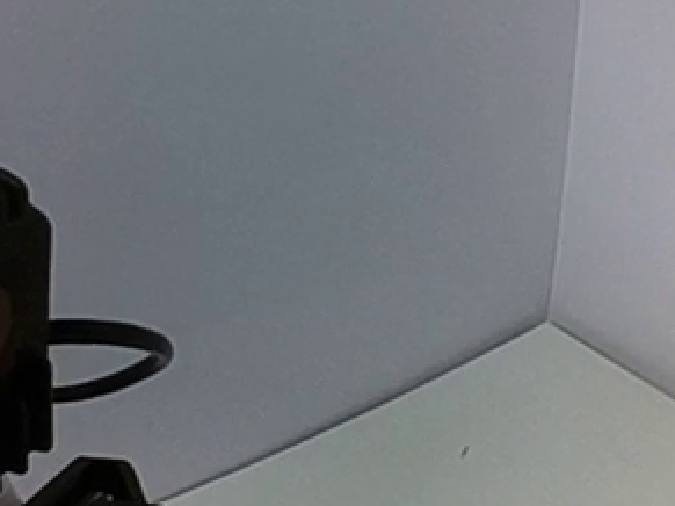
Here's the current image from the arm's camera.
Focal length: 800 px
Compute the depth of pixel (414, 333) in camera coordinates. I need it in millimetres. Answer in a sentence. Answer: Pixel (414, 333) is at a depth of 710 mm.
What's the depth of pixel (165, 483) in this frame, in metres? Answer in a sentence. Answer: Along the camera's viewing axis, pixel (165, 483) is 0.614 m out.
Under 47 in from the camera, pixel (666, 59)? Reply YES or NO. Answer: YES
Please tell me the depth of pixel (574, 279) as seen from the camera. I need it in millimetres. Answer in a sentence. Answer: The camera is separated from pixel (574, 279) by 785 mm.
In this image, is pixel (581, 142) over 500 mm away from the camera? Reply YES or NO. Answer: YES
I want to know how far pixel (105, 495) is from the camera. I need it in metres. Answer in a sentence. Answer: The distance between the lens and pixel (105, 495) is 0.183 m.
